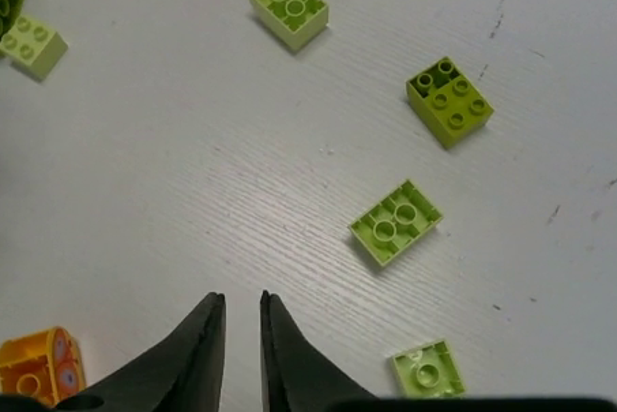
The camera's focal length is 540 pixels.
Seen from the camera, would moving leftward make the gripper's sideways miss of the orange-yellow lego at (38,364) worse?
no
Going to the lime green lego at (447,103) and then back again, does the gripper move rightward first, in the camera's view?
yes
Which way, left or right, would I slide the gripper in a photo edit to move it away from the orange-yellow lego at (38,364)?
right
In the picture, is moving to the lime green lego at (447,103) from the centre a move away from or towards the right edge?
towards
